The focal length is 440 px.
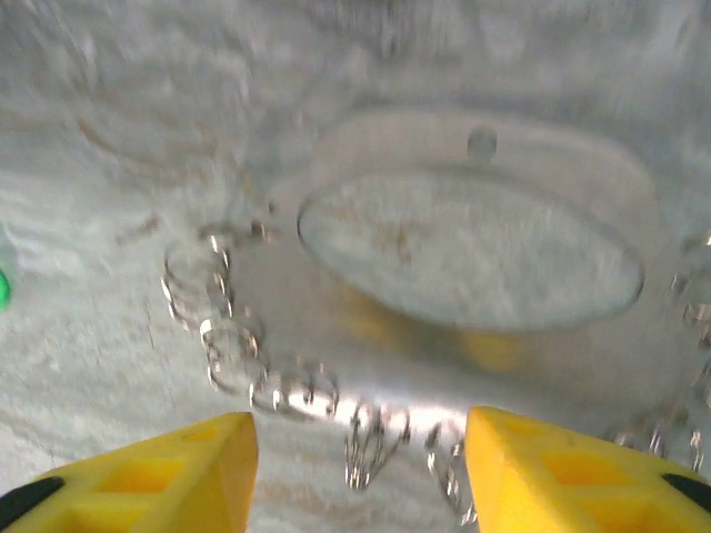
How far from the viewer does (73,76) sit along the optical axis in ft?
0.552

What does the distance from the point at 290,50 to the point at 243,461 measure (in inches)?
5.12

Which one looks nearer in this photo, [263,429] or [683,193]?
[683,193]

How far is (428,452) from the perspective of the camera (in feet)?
0.529

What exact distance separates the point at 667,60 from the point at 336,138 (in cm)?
10.3

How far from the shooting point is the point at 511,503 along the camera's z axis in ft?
0.224

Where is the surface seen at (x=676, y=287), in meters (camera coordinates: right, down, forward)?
(0.101, 0.006, 0.136)

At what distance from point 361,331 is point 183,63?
0.387ft

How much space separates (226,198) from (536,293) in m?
0.116

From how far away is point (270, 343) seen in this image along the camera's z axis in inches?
6.62

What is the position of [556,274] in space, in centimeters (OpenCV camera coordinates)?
(6.6, 0.3, 14.2)

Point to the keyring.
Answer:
(467, 239)

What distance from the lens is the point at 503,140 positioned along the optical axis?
0.458 ft

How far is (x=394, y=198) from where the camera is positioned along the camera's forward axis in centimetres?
15.0

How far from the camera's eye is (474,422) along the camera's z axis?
0.088 m

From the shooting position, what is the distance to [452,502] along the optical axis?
16.2cm

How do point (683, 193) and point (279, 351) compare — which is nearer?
point (683, 193)
